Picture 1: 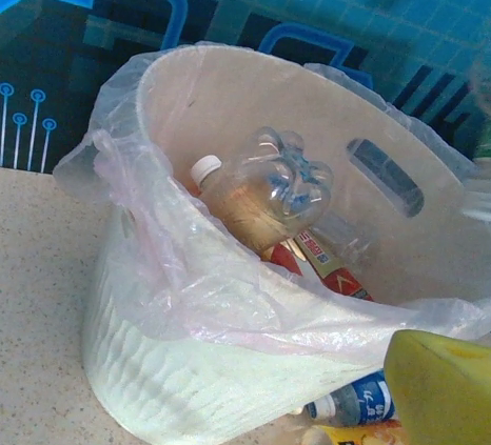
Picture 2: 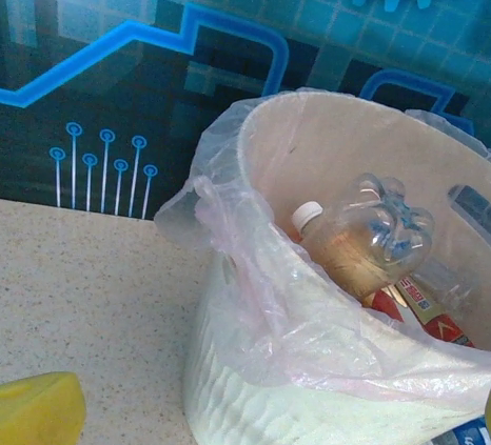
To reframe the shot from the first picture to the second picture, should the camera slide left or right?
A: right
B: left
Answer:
B
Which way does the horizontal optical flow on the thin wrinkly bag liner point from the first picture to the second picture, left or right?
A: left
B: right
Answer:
B
